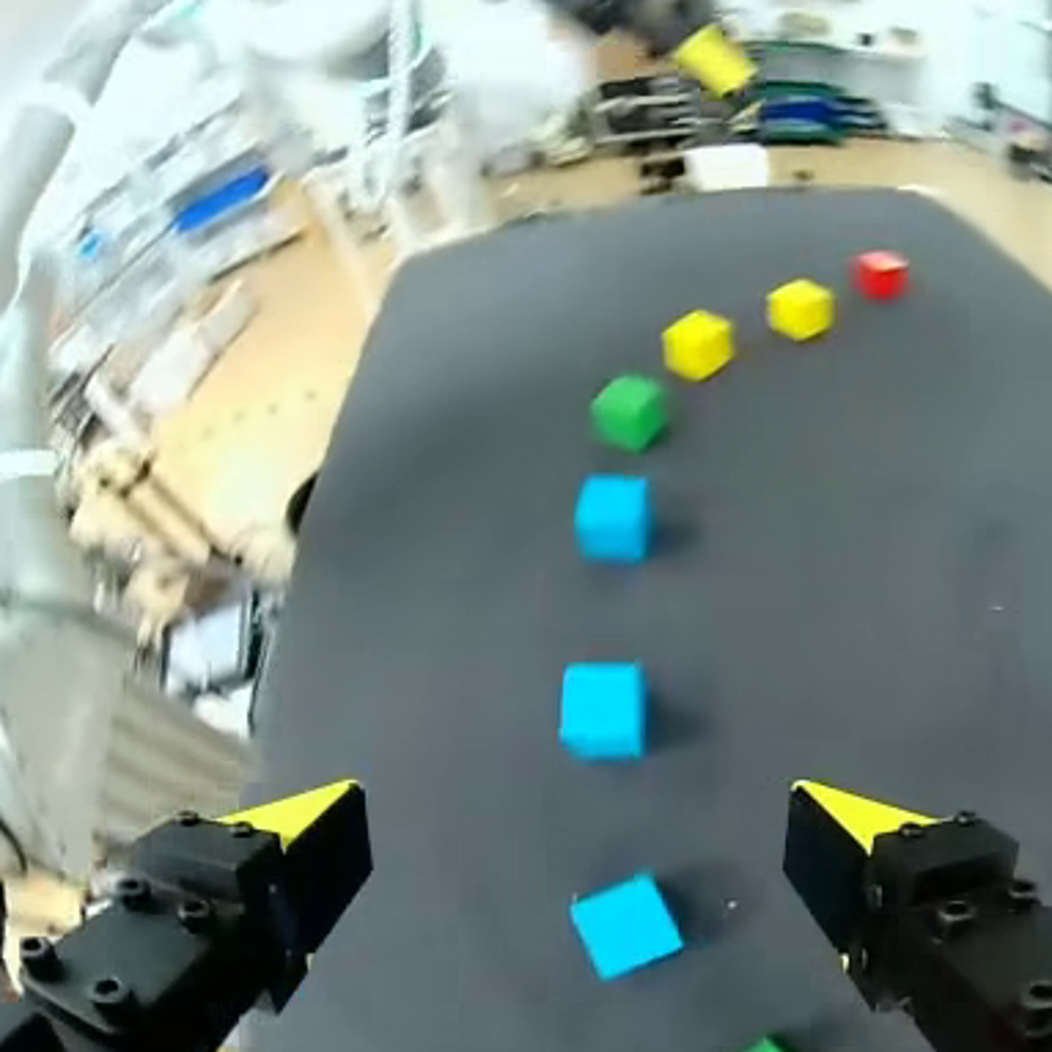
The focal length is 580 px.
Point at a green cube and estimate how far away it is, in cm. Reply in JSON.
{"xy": [630, 407], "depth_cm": 31.7}
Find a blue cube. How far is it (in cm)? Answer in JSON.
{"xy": [624, 924], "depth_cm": 17.5}
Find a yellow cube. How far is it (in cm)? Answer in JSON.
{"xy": [699, 344], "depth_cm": 34.8}
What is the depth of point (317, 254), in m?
2.875
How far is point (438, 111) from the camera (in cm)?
175.0
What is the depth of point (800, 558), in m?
0.278
